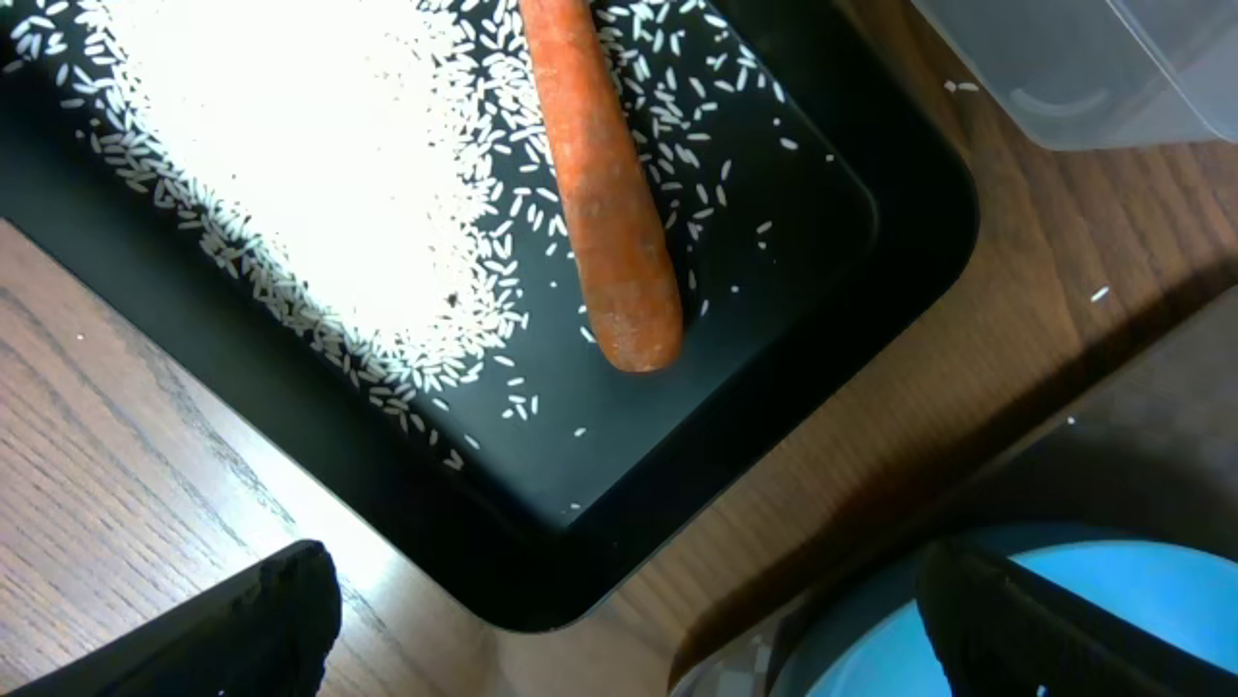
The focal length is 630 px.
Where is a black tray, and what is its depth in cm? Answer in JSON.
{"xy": [527, 554], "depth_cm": 21.9}
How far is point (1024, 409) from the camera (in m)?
0.225
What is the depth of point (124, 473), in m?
0.213
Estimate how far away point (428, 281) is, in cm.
20.1
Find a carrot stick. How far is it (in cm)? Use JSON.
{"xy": [616, 235], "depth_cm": 17.9}
